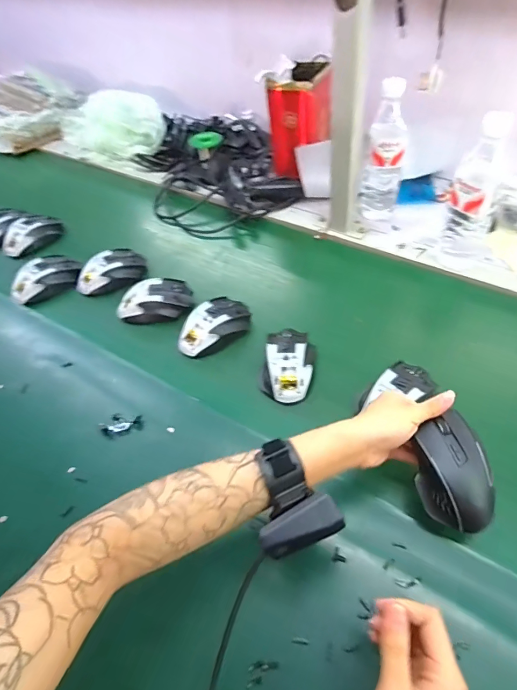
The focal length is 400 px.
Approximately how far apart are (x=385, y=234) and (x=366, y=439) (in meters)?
0.471

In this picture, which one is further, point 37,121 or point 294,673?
point 37,121

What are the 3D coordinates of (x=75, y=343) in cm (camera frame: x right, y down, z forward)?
(-27.1, -0.1, 63.6)

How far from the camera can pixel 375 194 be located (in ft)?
2.447

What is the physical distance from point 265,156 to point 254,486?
31.94 inches

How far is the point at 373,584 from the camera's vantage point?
0.377 metres

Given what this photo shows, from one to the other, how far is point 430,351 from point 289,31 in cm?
71.6

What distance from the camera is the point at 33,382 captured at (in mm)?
591

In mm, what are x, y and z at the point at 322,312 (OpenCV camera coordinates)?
(145, -71, 873)

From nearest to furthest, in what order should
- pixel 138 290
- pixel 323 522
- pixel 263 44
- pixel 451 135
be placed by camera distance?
pixel 323 522 → pixel 138 290 → pixel 451 135 → pixel 263 44

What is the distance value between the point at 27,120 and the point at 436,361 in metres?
1.144

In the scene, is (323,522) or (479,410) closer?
(323,522)

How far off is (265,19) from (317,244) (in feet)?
1.547

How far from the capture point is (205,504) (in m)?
0.335

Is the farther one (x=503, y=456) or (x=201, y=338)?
(x=503, y=456)

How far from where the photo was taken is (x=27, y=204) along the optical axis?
1131mm

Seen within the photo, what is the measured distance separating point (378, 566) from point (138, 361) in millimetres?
473

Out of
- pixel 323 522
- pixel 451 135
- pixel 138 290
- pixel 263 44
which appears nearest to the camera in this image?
pixel 323 522

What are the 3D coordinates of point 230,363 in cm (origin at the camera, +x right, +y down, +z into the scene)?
(-4.6, 3.5, 74.2)

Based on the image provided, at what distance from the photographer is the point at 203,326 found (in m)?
0.593

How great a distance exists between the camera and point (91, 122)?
105.2 cm

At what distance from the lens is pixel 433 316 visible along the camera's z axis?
2.718 ft

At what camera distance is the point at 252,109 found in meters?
1.003
